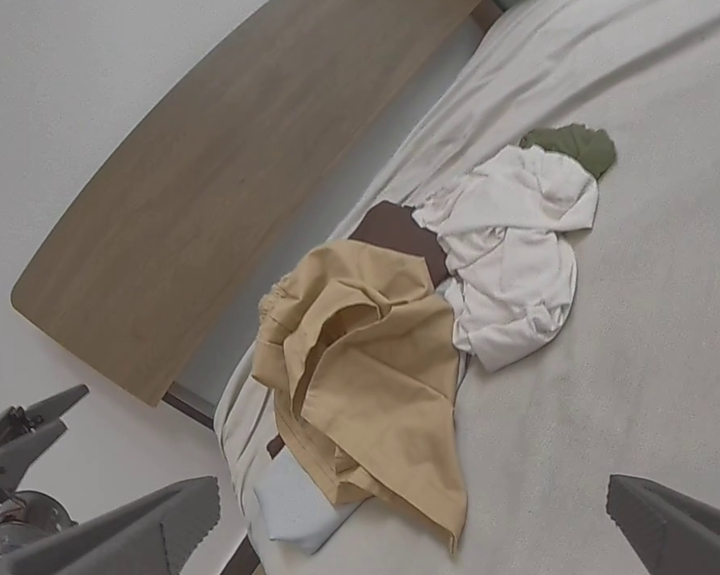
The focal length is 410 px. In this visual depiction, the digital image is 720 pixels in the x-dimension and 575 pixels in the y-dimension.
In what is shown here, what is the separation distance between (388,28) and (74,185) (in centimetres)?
84.9

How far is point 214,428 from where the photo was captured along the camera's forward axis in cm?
83.3

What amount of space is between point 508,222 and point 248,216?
64.7cm

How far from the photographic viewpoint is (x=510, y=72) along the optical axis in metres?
0.748

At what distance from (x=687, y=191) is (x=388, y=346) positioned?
1.047ft

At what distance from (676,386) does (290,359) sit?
0.375 metres

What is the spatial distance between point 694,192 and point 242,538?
4.281 ft

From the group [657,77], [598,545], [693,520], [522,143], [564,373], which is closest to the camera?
[693,520]

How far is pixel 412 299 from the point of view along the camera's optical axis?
16.22 inches

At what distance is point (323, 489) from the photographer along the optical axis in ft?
1.341

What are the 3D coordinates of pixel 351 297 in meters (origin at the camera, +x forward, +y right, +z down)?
(0.442, -0.009, 0.011)

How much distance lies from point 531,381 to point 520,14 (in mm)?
1095

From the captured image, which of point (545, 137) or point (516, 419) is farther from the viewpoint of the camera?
point (545, 137)

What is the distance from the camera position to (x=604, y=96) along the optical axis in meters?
0.464

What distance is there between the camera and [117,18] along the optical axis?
0.793 m

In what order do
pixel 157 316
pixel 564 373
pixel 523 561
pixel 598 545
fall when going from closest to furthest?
1. pixel 598 545
2. pixel 523 561
3. pixel 564 373
4. pixel 157 316

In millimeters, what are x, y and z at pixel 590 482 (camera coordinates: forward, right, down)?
(237, 150, 132)

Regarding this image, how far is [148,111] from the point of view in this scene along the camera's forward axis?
2.789ft

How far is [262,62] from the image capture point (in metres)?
0.889

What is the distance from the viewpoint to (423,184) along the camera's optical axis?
725 mm

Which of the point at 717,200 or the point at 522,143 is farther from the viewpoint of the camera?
the point at 522,143

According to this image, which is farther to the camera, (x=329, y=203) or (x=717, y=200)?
(x=329, y=203)

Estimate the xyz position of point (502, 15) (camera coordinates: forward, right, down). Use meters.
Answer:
(1.076, 0.415, -0.831)
